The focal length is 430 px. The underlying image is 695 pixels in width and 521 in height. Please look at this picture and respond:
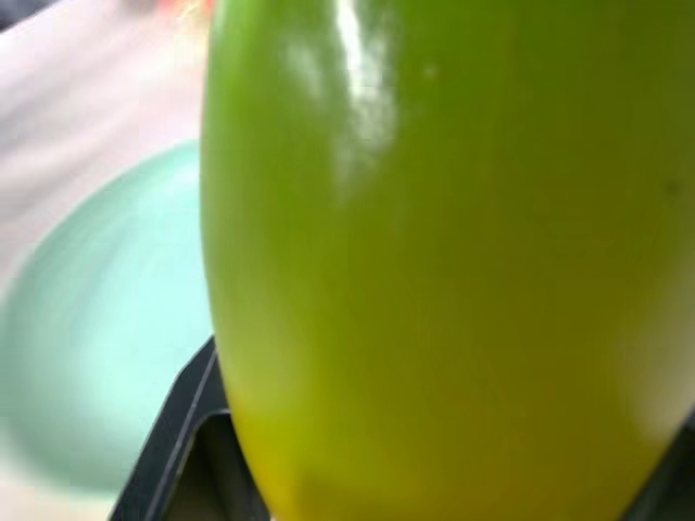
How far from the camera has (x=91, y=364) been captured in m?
0.183

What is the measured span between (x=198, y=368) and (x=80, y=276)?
0.608ft

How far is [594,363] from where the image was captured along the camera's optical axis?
48mm

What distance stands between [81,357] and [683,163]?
21.3cm

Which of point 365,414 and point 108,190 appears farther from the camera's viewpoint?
point 108,190

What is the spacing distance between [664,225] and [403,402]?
0.112ft

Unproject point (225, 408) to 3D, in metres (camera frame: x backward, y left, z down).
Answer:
(-0.063, 0.017, 0.022)

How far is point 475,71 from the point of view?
1.55 inches

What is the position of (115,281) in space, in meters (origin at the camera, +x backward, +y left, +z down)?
(-0.213, 0.113, 0.011)

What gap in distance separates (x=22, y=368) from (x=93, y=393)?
4.2cm

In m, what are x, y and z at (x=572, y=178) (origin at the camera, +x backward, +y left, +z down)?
(-0.042, -0.023, -0.008)

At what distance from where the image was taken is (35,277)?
222mm

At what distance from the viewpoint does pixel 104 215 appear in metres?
0.247

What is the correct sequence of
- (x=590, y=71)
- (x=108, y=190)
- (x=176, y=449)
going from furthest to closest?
(x=108, y=190) > (x=176, y=449) > (x=590, y=71)

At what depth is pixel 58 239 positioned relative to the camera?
239mm

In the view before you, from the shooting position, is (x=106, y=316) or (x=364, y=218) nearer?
(x=364, y=218)

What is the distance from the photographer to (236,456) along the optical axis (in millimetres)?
65

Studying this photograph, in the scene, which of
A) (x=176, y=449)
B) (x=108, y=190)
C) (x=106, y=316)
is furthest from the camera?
(x=108, y=190)

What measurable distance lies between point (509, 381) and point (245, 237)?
1.42 inches

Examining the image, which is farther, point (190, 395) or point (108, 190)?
point (108, 190)

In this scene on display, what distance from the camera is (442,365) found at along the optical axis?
50 millimetres

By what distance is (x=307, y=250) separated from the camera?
5.0 cm
